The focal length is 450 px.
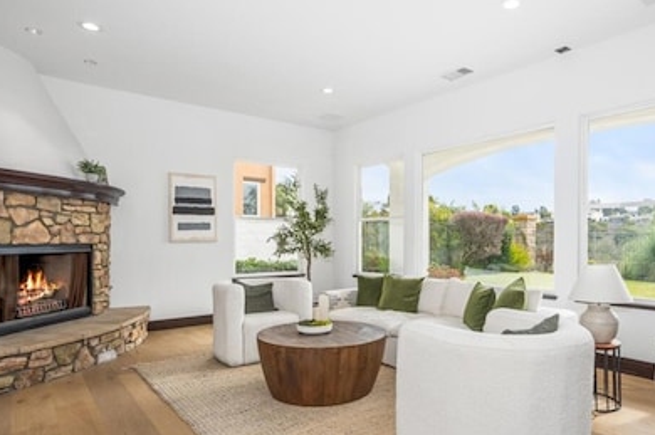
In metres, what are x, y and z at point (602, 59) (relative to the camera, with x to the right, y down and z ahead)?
(2.54, -1.45, 3.94)

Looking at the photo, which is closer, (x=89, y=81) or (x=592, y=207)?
(x=592, y=207)

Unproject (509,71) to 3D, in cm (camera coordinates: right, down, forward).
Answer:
(199, -157, 475)

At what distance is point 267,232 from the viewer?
708cm

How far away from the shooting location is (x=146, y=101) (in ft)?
20.2

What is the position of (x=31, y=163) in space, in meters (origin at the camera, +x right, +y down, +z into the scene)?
(-2.81, -0.49, 4.74)

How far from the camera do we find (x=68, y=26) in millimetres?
4248

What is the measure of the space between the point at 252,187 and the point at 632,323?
19.7ft

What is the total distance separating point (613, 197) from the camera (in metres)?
3.90

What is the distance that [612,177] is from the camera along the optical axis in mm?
3936

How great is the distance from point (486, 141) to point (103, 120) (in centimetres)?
460

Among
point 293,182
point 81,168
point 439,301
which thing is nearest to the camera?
point 439,301

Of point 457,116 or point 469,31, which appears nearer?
point 469,31

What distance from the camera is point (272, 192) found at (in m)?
7.48

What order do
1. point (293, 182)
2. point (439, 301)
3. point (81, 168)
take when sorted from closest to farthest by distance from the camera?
point (439, 301) → point (81, 168) → point (293, 182)

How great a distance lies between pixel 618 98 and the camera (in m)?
3.81

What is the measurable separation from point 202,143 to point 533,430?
573 cm

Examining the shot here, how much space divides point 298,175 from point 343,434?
514 cm

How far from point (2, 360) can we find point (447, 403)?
3432 mm

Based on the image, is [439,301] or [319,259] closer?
[439,301]

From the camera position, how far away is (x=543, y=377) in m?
1.69

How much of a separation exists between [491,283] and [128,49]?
4481 mm

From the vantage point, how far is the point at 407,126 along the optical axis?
6.18 m
